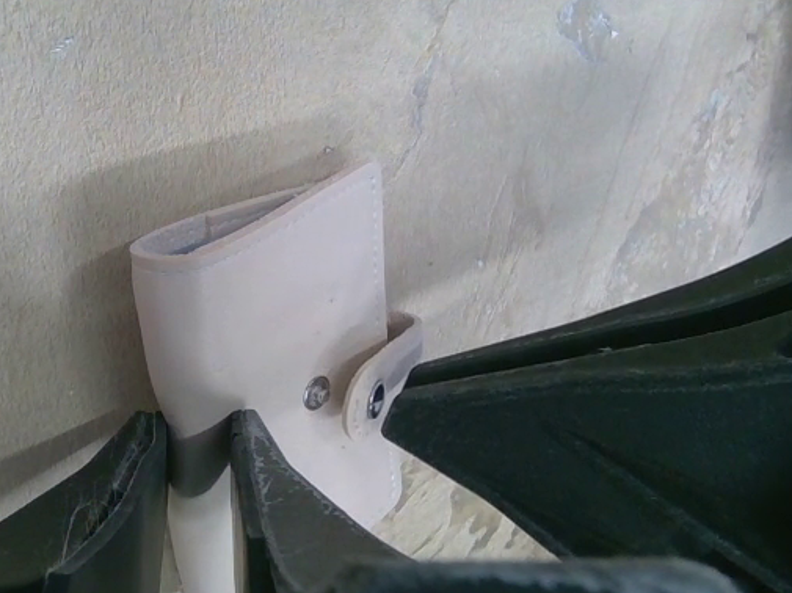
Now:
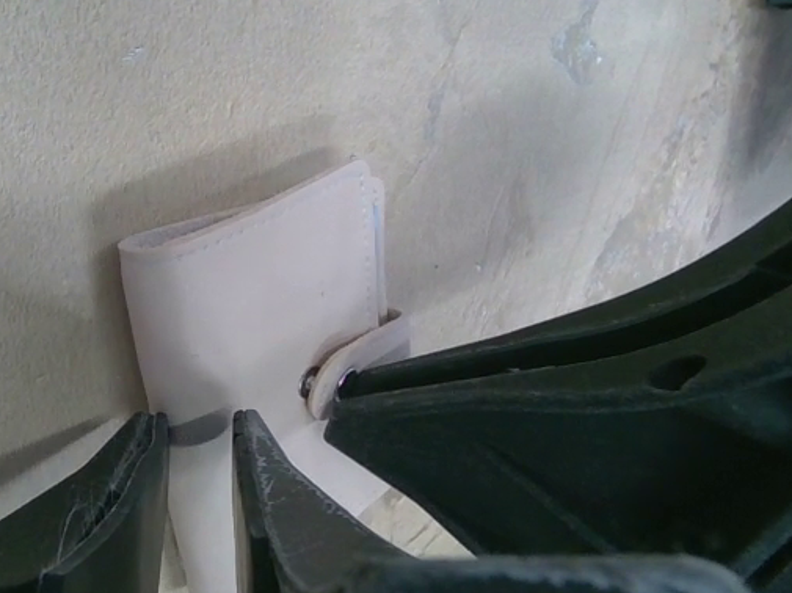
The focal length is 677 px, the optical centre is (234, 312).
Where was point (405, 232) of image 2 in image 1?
[392, 228]
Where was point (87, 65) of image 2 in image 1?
[9, 59]
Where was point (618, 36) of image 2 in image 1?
[636, 8]
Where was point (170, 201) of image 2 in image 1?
[115, 203]
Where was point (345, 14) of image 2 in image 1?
out of view
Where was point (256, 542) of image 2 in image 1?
on the gripper
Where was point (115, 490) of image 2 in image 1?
on the gripper
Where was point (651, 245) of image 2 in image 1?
[682, 233]
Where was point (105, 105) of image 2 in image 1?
[33, 102]
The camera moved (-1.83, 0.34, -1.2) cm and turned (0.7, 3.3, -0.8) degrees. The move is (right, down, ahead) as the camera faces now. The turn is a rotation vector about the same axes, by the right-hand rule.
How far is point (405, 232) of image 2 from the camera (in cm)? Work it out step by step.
In image 1: (392, 228)
Lens distortion: small
Corrected for the turn = (392, 228) rotated by (-0.7, -3.3, 0.8) degrees = (352, 239)
Parallax in x = 352 - 405 = -53 px
Pixels from centre = 352 - 234 = 118 px
Depth = (focal length × move right - pixels from centre × move ahead) / parallax = (677 × (-1.83) - 118 × (-1.2)) / (-53) = (-1238.91 - (-141.6)) / (-53) = -1097.31 / (-53) = 20.7 cm
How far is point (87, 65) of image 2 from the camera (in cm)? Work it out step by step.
In image 1: (9, 59)
Lens distortion: small
Corrected for the turn = (9, 59) rotated by (-0.7, -3.3, 0.8) degrees = (-30, 60)
Parallax in x = -30 - 87 = -117 px
Pixels from centre = -30 - 234 = -264 px
Depth = (focal length × move right - pixels from centre × move ahead) / parallax = (677 × (-1.83) - (-264) × (-1.2)) / (-117) = (-1238.91 - 316.8) / (-117) = -1555.71 / (-117) = 13.3 cm
